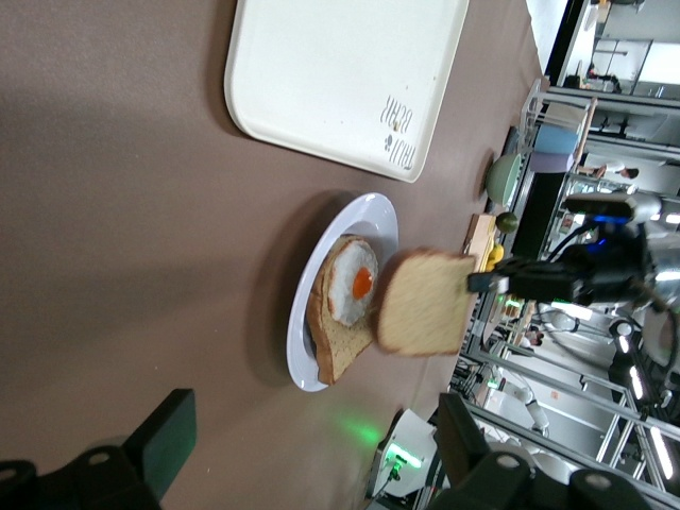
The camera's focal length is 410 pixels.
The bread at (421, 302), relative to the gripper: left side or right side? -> Right
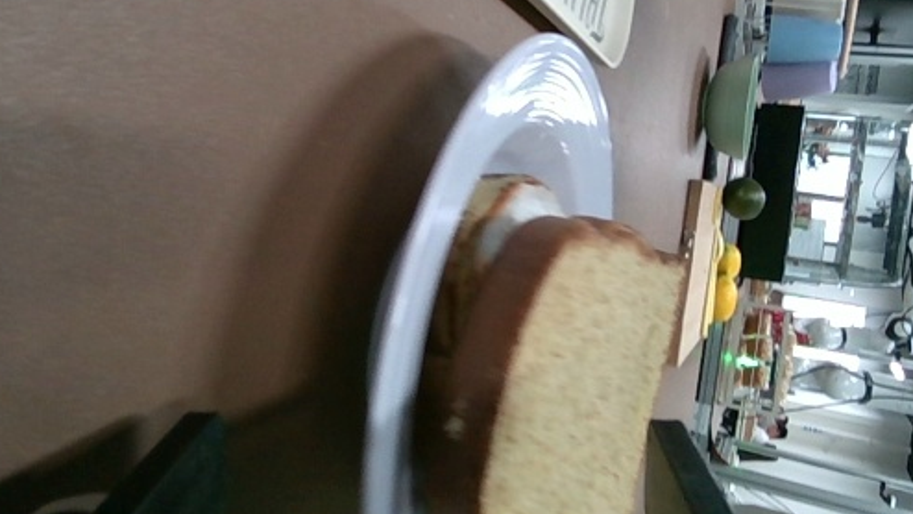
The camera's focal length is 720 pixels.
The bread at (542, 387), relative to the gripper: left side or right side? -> Right
